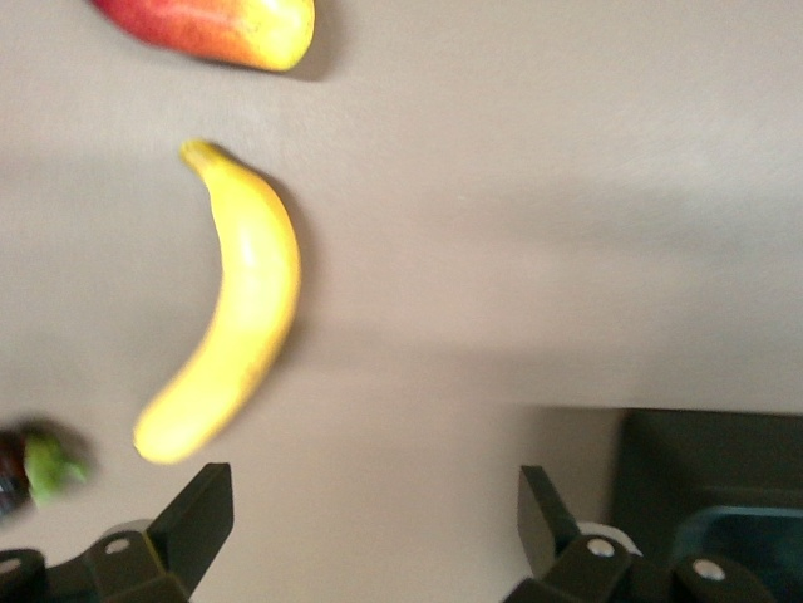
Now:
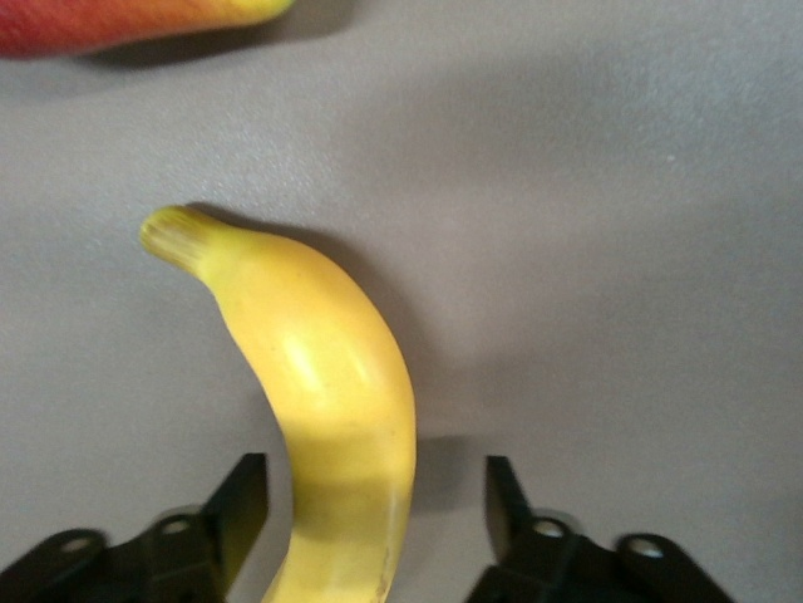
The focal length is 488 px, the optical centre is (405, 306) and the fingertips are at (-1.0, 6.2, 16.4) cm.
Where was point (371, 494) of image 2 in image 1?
[262, 320]
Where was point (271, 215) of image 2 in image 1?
[253, 162]
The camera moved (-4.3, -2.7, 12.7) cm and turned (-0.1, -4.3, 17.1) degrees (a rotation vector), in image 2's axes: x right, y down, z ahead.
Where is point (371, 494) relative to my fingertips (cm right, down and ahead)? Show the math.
Match in image 1: (262, 320)
Lens distortion: small
With the camera's turn undone = (262, 320) rotated by (0.1, 4.3, -17.1) degrees = (311, 354)
Disparity in y = 354 - 494 = -140 px
Pixels from centre = 354 - 306 = 48 px
Depth = (focal length * move down - pixels from centre * move ahead) / disparity = (488 * (-2.7) - 48 * 12.7) / (-140) = (-1317.6 - 609.6) / (-140) = -1927.2 / (-140) = 13.8 cm
Right of the camera = (x - centre x) * depth / focal length = (371 - 405) * 13.8 / 488 = -1.0 cm
Down from the camera = (y - centre y) * depth / focal length = (494 - 306) * 13.8 / 488 = 5.3 cm
From the fingertips = (right, down, depth) - fingertips = (-1.0, 5.3, 13.8) - (-1.0, 6.2, 16.4) = (0.0, -0.9, -2.6) cm
Would closing now pinch that exact spot? maybe
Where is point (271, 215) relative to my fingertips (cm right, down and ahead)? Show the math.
Match in image 1: (253, 162)
Lens distortion: small
With the camera's turn undone = (253, 162) rotated by (0.1, 4.3, -17.1) degrees = (257, 209)
Disparity in x = 257 - 271 = -14 px
Pixels from centre = 257 - 405 = -148 px
Depth = (focal length * move right - pixels from centre * move ahead) / disparity = (488 * (-4.3) - (-148) * 12.7) / (-14) = (-2098.4 - (-1879.6)) / (-14) = -218.8 / (-14) = 15.6 cm
Right of the camera = (x - centre x) * depth / focal length = (271 - 405) * 15.6 / 488 = -4.3 cm
Down from the camera = (y - centre y) * depth / focal length = (215 - 306) * 15.6 / 488 = -2.9 cm
From the fingertips = (right, down, depth) - fingertips = (-4.3, -2.9, 15.6) - (-1.0, 6.2, 16.4) = (-3.3, -9.1, -0.8) cm
Would closing now pinch that exact spot? no
